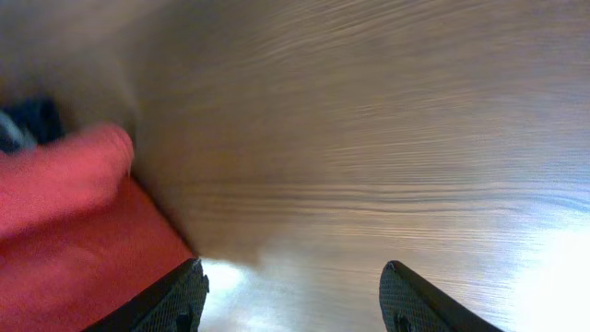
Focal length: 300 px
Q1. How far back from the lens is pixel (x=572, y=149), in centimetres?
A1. That's 22.6 centimetres.

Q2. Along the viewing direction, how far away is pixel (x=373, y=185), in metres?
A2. Somewhere near 0.302 metres.

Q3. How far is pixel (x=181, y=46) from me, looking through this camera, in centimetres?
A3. 37.0 centimetres or so.

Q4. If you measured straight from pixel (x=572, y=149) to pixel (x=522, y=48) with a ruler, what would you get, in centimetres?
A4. Looks like 8.7 centimetres.

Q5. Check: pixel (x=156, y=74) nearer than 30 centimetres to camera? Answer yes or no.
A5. No

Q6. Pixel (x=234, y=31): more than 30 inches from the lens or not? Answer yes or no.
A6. No

